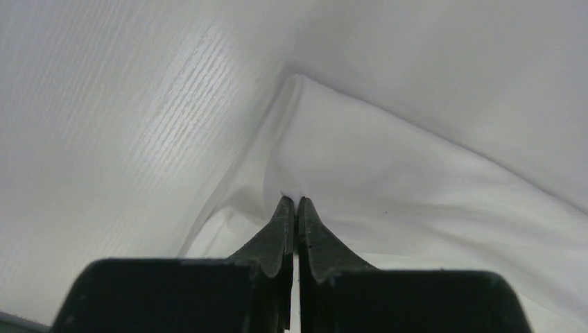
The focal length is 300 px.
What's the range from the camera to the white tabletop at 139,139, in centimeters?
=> Somewhere near 17.6 centimeters.
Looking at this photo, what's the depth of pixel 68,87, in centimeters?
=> About 16.1 centimeters.
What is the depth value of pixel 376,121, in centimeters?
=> Pixel 376,121 sits about 19.1 centimeters away.
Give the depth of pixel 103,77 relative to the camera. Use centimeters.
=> 16.1 centimeters, roughly.
